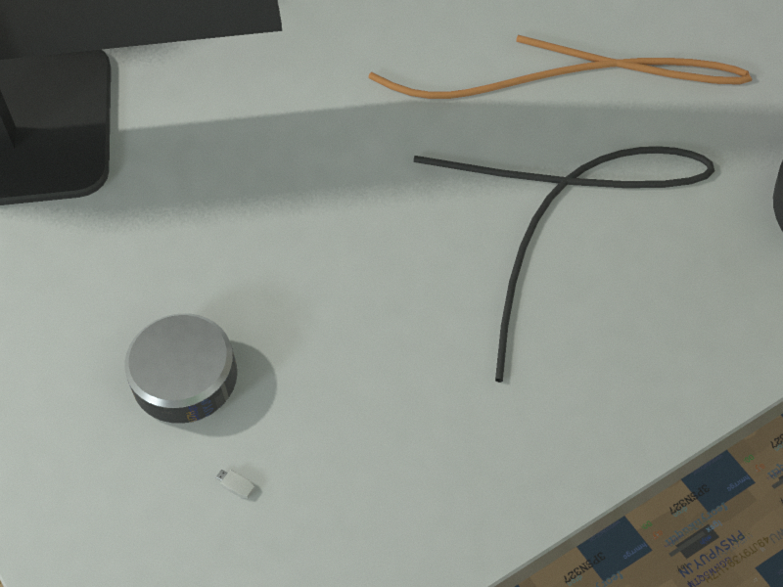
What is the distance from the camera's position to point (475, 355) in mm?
1219

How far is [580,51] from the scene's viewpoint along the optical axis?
1.374 metres

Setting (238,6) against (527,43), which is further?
(527,43)

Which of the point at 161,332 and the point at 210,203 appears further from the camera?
the point at 210,203

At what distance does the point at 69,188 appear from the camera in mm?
1319

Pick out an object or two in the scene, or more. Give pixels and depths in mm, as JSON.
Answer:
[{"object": "plug", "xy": [236, 483], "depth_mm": 1163}]

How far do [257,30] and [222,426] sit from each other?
0.336 meters

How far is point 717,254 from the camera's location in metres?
1.258

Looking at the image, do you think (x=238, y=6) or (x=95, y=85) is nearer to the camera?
(x=238, y=6)

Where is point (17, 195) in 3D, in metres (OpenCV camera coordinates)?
(-0.323, -0.085, 1.318)

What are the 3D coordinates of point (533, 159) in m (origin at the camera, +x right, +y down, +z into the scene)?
(0.123, -0.115, 1.320)

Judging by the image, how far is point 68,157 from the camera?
4.389 ft

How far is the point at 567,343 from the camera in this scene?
1.220 metres

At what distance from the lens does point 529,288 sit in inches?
49.23

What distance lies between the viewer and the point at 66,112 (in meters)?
1.365

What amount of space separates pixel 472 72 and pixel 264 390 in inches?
14.35

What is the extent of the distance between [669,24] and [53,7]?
1.805 ft

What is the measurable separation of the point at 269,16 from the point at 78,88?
21.6 cm
